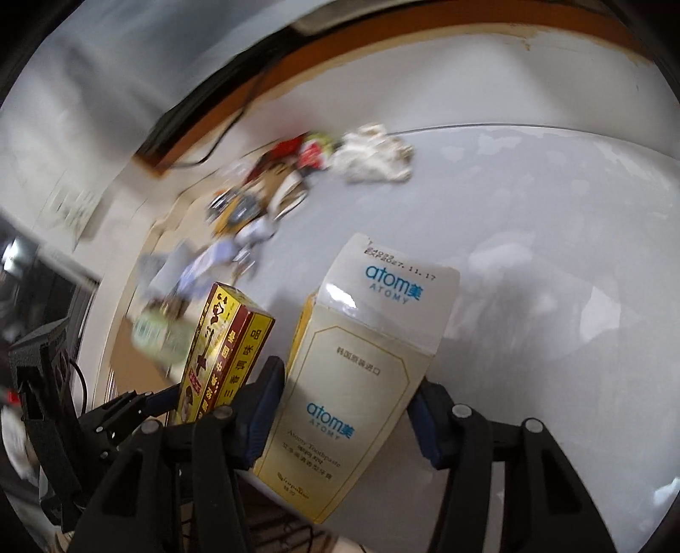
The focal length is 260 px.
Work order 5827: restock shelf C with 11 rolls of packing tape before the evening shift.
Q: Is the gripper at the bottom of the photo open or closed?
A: It is open, with its two jaws spread apart.
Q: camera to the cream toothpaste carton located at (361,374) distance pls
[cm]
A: 8.9 centimeters from the camera.
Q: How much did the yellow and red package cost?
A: The photo can't show what it cost, so I can't tell.
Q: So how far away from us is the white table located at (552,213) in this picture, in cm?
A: 14.0 centimeters.
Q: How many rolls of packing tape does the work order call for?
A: The work order calls for 11 rolls of packing tape.
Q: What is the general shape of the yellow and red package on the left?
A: It is a rectangular box.
